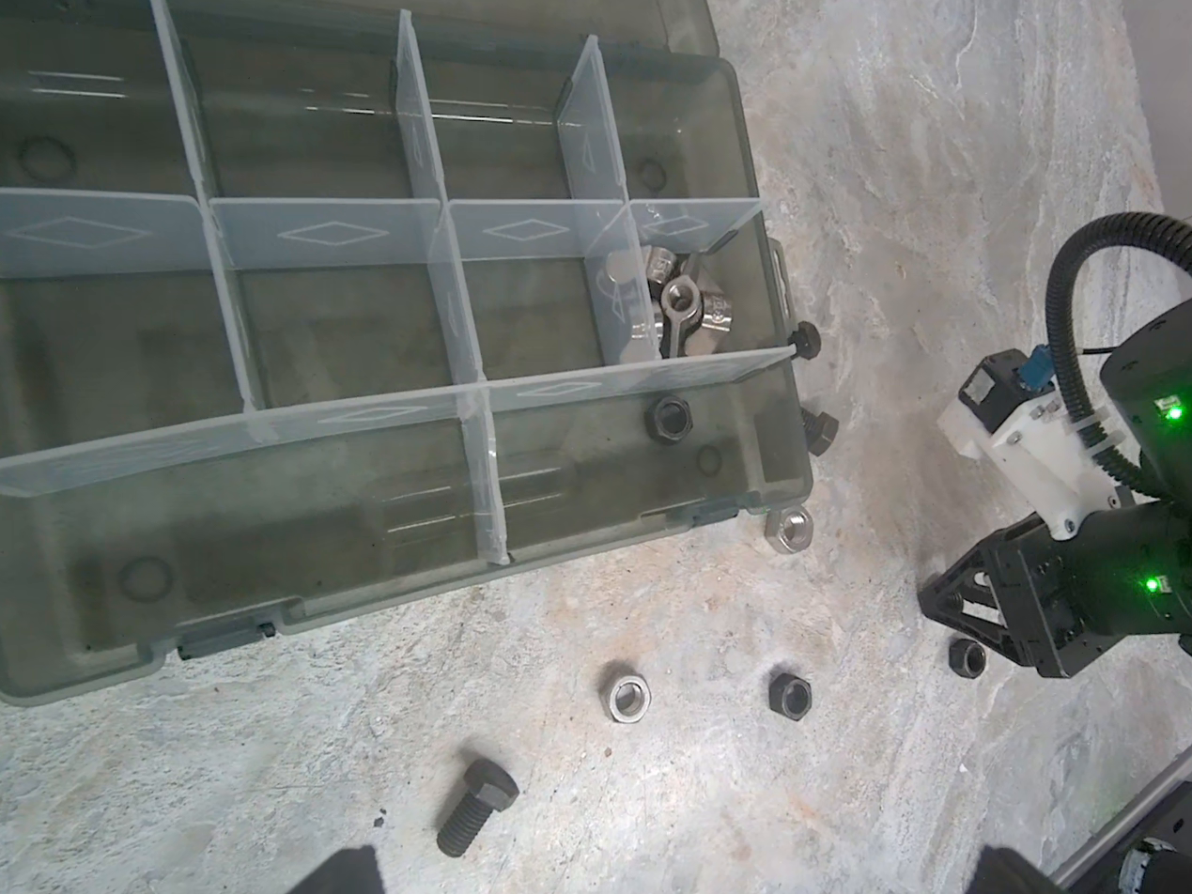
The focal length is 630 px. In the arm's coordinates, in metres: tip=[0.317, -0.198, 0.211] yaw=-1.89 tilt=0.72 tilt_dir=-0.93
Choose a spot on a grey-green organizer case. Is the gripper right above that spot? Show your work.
Grey-green organizer case: pixel (264, 238)
Going straight down, the gripper lands at: (457, 691)
Gap right in the picture ≈ -0.076 m
Gap up in the picture ≈ 0.159 m
Picture right, in the arm's axes = (cos(yaw), sin(yaw)) = (cos(-1.89), sin(-1.89)) = (-0.314, -0.949)
Picture up, in the arm's axes = (-sin(yaw), cos(yaw)) = (0.949, -0.314)
Move = gap right × picture right + gap up × picture up = -0.076 × (-0.314, -0.949) + 0.159 × (0.949, -0.314) = (0.175, 0.022) m
New position = tip + move = (0.317, -0.198) + (0.175, 0.022) = (0.492, -0.176) m
Length of the move = √(0.175² + 0.022²) = 0.176 m
Lined up (within 0.02 m)? 0.176 ≥ 0.02, so no
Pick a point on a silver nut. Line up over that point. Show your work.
Silver nut: pixel (797, 543)
Going straight down, the gripper lands at: (457, 691)
Gap right in the picture ≈ 0.177 m
Gap up in the picture ≈ 0.065 m
Picture right, in the arm's axes = (cos(yaw), sin(yaw)) = (cos(-1.89), sin(-1.89)) = (-0.314, -0.949)
Picture up, in the arm's axes = (-sin(yaw), cos(yaw)) = (0.949, -0.314)
Move = gap right × picture right + gap up × picture up = 0.177 × (-0.314, -0.949) + 0.065 × (0.949, -0.314) = (0.006, -0.188) m
New position = tip + move = (0.317, -0.198) + (0.006, -0.188) = (0.323, -0.386) m
Length of the move = √(0.006² + (-0.188)²) = 0.188 m
Lined up already (within 0.02 m)? 0.188 ≥ 0.02, so no
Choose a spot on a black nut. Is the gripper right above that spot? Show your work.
Black nut: pixel (791, 691)
Going straight down, the gripper lands at: (457, 691)
Gap right in the picture ≈ 0.177 m
Gap up in the picture ≈ -0.012 m
Picture right, in the arm's axes = (cos(yaw), sin(yaw)) = (cos(-1.89), sin(-1.89)) = (-0.314, -0.949)
Picture up, in the arm's axes = (-sin(yaw), cos(yaw)) = (0.949, -0.314)
Move = gap right × picture right + gap up × picture up = 0.177 × (-0.314, -0.949) + (-0.012) × (0.949, -0.314) = (-0.067, -0.164) m
New position = tip + move = (0.317, -0.198) + (-0.067, -0.164) = (0.250, -0.362) m
Length of the move = √((-0.067)² + (-0.164)²) = 0.177 m
Lined up (within 0.02 m)? 0.177 ≥ 0.02, so no
